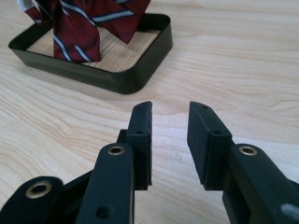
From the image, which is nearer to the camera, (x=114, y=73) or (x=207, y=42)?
(x=114, y=73)

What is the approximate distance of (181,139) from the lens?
0.16 meters

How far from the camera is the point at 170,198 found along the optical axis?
0.14 metres

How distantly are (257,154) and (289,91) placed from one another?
12.9cm

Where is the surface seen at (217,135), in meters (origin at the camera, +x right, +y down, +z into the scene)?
(0.024, 0.008, 0.072)

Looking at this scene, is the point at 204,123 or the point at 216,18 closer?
the point at 204,123

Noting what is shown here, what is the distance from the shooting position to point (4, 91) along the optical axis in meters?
0.25

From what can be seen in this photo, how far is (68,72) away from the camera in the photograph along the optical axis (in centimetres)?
22.5

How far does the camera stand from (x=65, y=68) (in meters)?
0.22

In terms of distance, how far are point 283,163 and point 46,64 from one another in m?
0.25

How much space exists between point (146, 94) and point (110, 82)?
0.116ft

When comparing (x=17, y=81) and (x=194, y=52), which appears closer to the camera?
(x=194, y=52)

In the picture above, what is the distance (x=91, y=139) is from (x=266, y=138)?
140 mm

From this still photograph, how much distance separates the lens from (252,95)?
0.554ft

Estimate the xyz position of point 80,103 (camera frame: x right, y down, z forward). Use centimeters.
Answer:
(-7.0, -0.9, 21.0)

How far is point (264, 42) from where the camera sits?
0.20 metres

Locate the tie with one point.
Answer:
(82, 23)

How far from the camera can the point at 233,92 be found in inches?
6.89
